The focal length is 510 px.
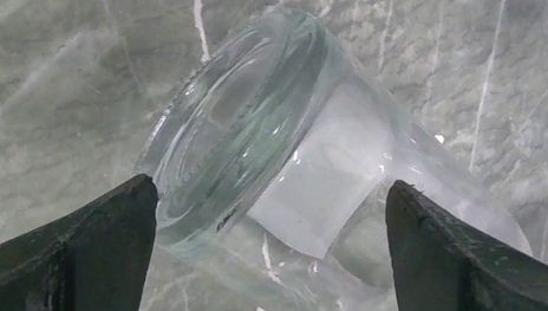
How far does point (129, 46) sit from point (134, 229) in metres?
0.10

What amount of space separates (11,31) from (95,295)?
0.13 metres

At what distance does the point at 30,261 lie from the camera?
84 mm

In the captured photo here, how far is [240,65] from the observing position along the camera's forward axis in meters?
0.21

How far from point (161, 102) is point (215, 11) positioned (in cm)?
4.5

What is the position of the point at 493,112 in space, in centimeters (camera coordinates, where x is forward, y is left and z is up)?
(28.8, -12.6, 2.4)

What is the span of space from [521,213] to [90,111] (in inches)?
10.08

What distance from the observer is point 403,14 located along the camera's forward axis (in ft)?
0.82

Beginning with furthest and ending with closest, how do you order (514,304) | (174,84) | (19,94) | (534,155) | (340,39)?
1. (534,155)
2. (340,39)
3. (174,84)
4. (19,94)
5. (514,304)

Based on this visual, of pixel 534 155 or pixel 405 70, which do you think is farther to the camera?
pixel 534 155

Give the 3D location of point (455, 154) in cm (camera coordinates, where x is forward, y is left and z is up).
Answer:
(28.1, -10.1, 0.1)

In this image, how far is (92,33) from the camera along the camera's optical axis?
0.642 feet

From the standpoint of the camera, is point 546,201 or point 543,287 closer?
point 543,287

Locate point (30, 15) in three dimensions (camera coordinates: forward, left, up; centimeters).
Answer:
(18.6, 8.9, 5.1)

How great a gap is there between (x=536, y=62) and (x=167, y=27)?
0.22 meters

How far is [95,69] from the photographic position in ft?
0.65

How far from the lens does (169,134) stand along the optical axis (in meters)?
0.21

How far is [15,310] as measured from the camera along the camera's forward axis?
7.1cm

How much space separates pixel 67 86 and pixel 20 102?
0.02m

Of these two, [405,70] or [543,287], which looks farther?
[405,70]

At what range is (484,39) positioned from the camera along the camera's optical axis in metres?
0.28

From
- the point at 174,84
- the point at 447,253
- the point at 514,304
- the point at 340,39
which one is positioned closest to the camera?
the point at 514,304

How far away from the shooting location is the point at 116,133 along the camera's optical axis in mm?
207
